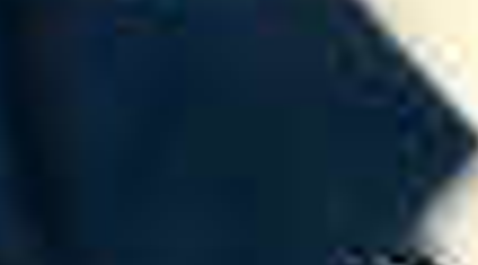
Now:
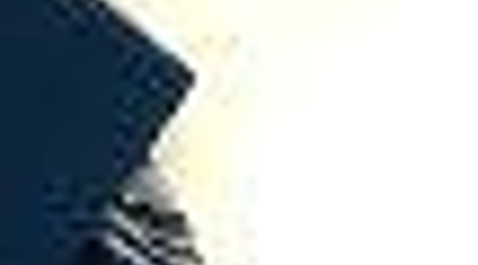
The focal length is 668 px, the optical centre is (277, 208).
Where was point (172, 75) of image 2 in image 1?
[452, 134]
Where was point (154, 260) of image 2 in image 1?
out of view
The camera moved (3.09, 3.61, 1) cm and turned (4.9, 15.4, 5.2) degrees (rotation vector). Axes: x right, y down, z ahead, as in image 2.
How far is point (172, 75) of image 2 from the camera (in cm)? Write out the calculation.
In image 1: (452, 134)
Lens distortion: small
Without the rotation = (452, 134) rotated by (-4.9, -15.4, -5.2) degrees = (264, 186)
Parallax in y = 186 - 75 = 111 px
Pixels from centre = 186 - 208 = -22 px
Depth = (focal length × move down - pixels from centre × move ahead) / parallax = (668 × 3.61 - (-22) × 1) / 111 = (2411.48 - (-22)) / 111 = 2433.48 / 111 = 21.9 cm
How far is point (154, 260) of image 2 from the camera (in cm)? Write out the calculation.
In image 1: out of view, so can't triangulate
Depth ≈ 21.5 cm
